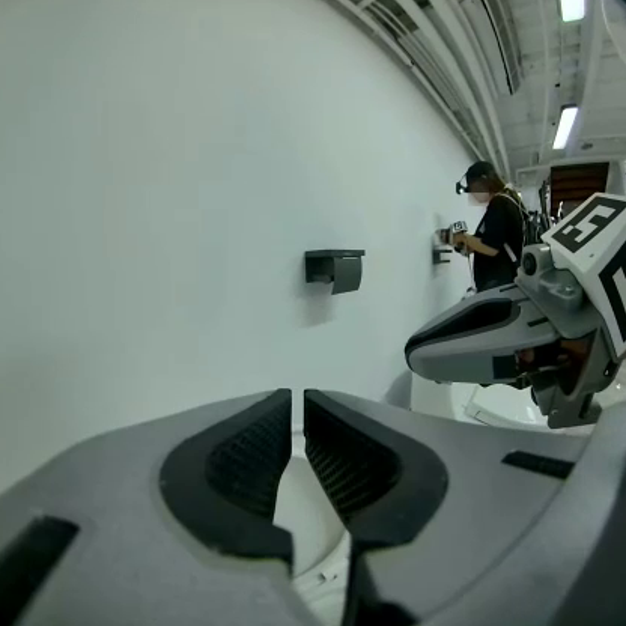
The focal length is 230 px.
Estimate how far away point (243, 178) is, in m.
0.565
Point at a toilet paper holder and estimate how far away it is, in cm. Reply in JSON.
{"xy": [334, 267], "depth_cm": 63.2}
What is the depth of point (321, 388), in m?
0.769
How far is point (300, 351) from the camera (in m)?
0.702
